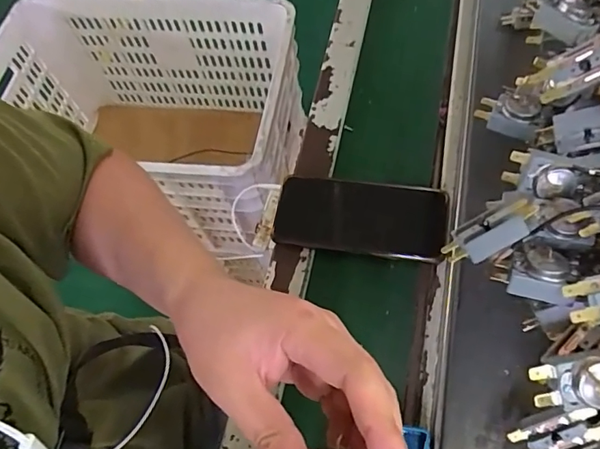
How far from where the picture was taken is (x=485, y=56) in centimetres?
52.8

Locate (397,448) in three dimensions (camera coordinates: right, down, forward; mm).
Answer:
(36, 83, 180)

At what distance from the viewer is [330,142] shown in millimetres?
516

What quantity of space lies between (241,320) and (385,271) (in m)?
0.25

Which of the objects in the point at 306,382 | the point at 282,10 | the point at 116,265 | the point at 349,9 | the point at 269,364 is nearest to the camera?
the point at 269,364

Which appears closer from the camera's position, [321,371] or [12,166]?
[321,371]

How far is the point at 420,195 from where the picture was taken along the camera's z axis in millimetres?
464

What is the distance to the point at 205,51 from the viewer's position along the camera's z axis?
0.90m

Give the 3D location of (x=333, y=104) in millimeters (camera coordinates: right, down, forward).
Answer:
(37, -132, 535)

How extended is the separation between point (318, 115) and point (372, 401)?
39.1 cm

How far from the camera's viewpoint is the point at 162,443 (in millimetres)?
420

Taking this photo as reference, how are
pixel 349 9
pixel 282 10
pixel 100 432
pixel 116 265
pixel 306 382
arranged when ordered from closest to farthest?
pixel 306 382, pixel 116 265, pixel 100 432, pixel 349 9, pixel 282 10

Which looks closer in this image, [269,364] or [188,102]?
[269,364]

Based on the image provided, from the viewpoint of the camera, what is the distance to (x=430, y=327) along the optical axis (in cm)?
42.2

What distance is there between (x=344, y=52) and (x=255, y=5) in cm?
29.7

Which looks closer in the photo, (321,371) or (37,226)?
(321,371)

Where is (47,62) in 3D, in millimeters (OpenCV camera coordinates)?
(-494, -317, 949)

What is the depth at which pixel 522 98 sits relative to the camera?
0.36 meters

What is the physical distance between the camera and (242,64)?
0.92 m

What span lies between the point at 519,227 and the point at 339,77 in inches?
12.53

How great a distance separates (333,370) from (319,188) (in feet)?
0.95

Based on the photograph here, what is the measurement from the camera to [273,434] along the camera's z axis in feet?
0.68

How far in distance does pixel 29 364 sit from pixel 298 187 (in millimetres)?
277
